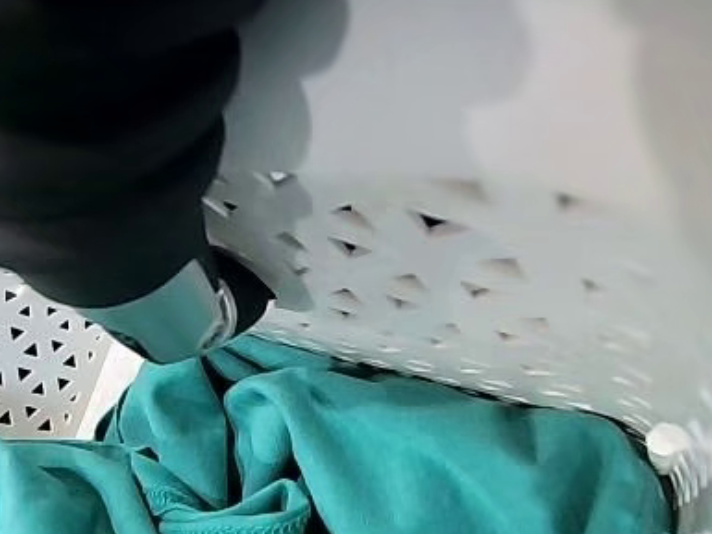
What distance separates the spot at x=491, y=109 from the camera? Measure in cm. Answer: 6.2 centimeters
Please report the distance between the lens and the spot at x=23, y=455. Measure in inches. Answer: 5.9 inches
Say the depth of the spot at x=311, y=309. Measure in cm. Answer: 12.9 centimeters
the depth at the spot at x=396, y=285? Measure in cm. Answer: 10.3 centimeters
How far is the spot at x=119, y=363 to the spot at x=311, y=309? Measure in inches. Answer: 6.9 inches
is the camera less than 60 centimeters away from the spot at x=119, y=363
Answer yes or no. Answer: Yes
